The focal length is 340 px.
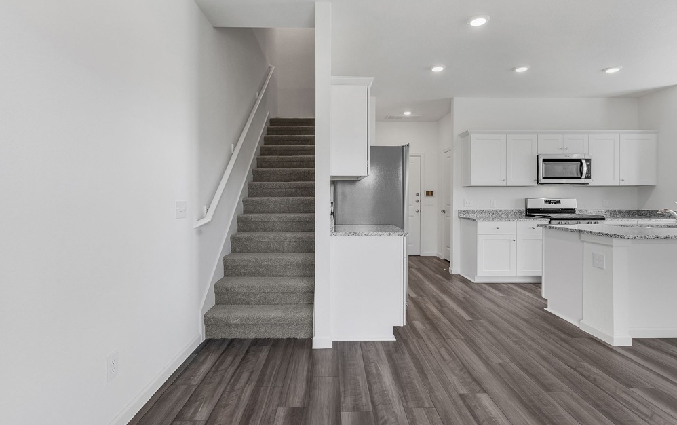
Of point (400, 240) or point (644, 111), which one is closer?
point (400, 240)

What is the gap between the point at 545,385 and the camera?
210 centimetres

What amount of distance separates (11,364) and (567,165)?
5.96 metres

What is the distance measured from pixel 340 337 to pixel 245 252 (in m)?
1.35

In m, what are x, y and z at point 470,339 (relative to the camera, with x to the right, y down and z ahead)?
(1.09, 1.05, 2.82)

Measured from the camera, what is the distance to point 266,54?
5.61 metres

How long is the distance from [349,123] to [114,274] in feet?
6.78

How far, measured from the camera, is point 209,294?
2898mm

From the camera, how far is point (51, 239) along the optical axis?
131 centimetres

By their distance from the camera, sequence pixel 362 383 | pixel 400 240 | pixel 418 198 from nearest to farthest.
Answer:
pixel 362 383 < pixel 400 240 < pixel 418 198

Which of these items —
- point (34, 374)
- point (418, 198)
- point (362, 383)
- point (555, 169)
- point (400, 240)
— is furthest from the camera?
point (418, 198)

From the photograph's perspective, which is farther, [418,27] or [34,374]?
[418,27]

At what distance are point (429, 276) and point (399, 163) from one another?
2.15 m

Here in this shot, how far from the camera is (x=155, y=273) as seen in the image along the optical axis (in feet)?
6.74

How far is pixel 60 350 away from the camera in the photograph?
1.35 m

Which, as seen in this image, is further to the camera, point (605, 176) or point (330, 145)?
point (605, 176)

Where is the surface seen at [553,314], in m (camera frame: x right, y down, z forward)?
(2.17, 1.03, 3.45)

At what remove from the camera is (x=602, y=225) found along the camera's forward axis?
11.0ft

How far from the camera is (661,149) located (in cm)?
494

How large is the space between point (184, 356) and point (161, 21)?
2226mm

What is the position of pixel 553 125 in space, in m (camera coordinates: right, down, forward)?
(3.33, -1.34, 5.29)

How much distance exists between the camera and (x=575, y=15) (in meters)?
2.89

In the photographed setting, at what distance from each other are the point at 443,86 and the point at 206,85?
3.28 meters
